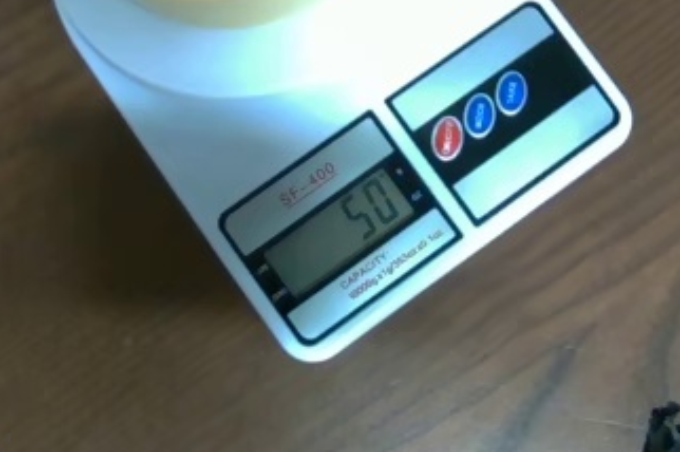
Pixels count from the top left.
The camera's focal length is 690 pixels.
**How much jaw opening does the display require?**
0.8 inches.

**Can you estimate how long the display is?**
2.0 inches.

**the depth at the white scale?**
9.6 inches.

